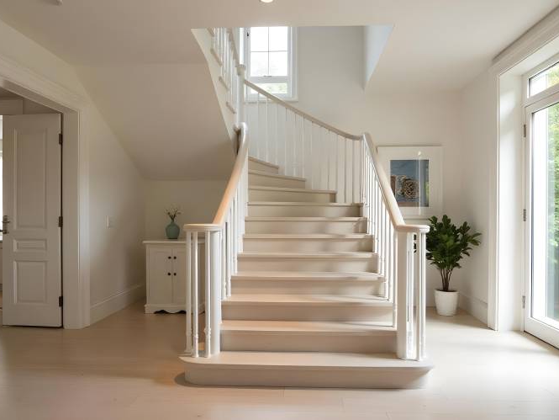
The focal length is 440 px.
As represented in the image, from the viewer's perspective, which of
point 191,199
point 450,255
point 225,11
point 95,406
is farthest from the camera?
point 191,199

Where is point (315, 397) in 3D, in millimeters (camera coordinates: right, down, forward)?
(223, 1157, 2704)

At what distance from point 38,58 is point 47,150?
3.21 ft

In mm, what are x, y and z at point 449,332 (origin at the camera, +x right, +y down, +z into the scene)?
(1619, 1162, 4169)

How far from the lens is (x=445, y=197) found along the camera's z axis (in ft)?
17.9

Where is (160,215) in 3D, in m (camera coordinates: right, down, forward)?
(-1.59, 0.08, 5.89)

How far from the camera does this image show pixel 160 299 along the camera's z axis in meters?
4.98

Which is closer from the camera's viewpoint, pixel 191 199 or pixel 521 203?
pixel 521 203

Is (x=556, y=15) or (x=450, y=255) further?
(x=450, y=255)

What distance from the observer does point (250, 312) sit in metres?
3.43

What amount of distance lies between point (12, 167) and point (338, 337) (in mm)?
3625

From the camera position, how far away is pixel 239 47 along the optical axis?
19.8 ft

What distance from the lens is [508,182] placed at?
13.9 feet

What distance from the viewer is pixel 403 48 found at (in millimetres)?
4024

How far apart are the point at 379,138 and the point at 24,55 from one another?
3.91 meters

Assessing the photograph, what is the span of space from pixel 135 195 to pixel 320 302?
3215 mm

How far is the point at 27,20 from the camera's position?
3.25 m

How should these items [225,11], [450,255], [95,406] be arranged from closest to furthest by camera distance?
[95,406], [225,11], [450,255]

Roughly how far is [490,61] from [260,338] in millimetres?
3492

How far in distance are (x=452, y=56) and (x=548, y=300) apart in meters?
2.41

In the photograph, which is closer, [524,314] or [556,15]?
[556,15]

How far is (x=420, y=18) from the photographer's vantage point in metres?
3.36

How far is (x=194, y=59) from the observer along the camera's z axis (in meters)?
3.96
